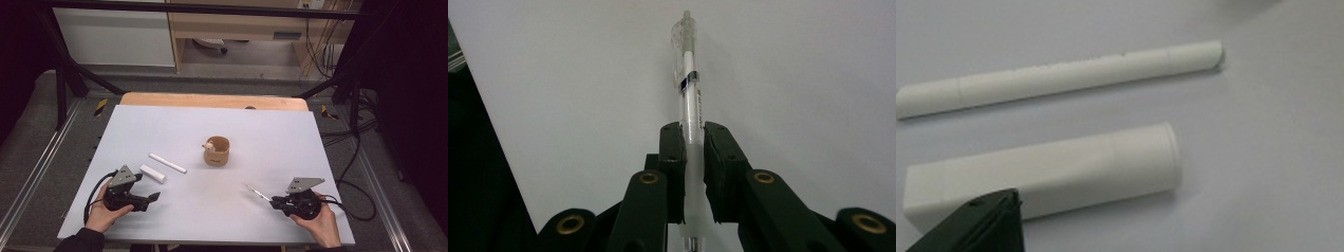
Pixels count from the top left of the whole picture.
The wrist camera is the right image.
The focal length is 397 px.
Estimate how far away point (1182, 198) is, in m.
0.148
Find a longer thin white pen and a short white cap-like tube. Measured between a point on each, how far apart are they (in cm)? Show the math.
Longer thin white pen: at (1056, 77), depth: about 16.8 cm
Short white cap-like tube: at (1048, 176), depth: about 12.5 cm
Gap in the image plane: about 4.3 cm
Depth gap = 16.8 - 12.5 = 4.3 cm
Distance = sqrt(gap in the image plane^2 + depth gap^2) = sqrt(4.3^2 + 4.3^2) = 6.1 cm
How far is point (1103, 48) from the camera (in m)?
0.194
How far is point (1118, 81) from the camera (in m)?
0.176
